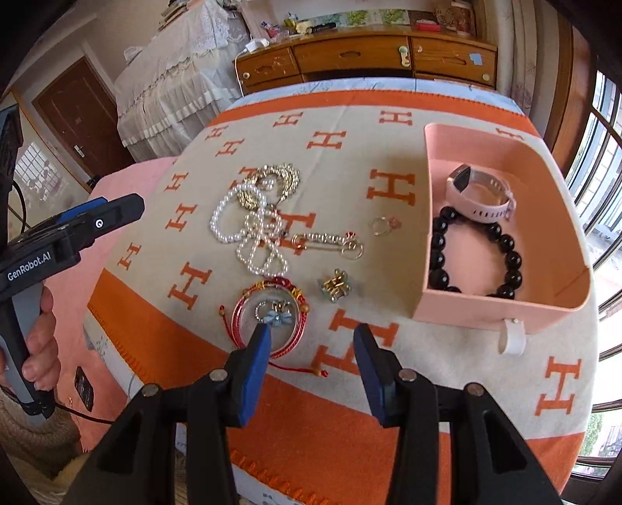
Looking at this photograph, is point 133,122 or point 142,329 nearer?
point 142,329

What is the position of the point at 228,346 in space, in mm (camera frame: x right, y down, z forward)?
(-68, 63, 177)

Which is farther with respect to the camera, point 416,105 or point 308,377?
point 416,105

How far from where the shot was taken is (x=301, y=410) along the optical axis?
0.459ft

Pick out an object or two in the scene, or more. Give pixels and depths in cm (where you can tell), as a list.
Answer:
- H-patterned blanket (350, 163): 23.9 cm
- small charm (336, 287): 16.3 cm
- pin brooch (331, 243): 19.5 cm
- black bead bracelet (474, 252)
- red bangle (268, 323)
- pink box (439, 306): 11.8 cm

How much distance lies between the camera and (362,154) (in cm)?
24.2

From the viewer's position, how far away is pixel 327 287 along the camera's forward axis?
164mm

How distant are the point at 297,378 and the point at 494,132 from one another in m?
0.376

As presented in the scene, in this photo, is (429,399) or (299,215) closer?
(429,399)

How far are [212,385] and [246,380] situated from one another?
1.2 cm

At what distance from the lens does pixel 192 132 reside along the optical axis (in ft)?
4.004

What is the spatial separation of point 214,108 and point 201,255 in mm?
1235

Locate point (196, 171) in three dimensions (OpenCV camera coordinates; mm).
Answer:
(-192, -161, 339)

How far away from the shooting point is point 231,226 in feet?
0.792

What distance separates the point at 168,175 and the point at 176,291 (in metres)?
0.288

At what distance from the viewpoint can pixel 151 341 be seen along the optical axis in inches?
7.93

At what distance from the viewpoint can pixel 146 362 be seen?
19.1 cm

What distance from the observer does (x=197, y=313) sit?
201mm
